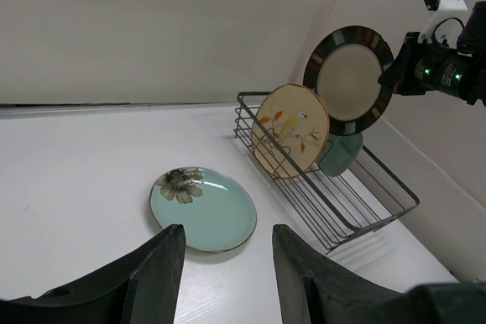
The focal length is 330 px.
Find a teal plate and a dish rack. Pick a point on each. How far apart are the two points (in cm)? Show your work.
Teal plate: pixel (201, 199), depth ≈ 61.8 cm
Dish rack: pixel (339, 214), depth ≈ 57.0 cm
Difference in the image plane ≈ 24.7 cm
Depth difference = 61.8 - 57.0 = 4.8 cm
Total distance = √(difference in the image plane² + depth difference²) = √(24.7² + 4.8²) = 25.2 cm
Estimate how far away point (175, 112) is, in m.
0.795
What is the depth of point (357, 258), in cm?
66.7
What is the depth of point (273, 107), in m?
0.721
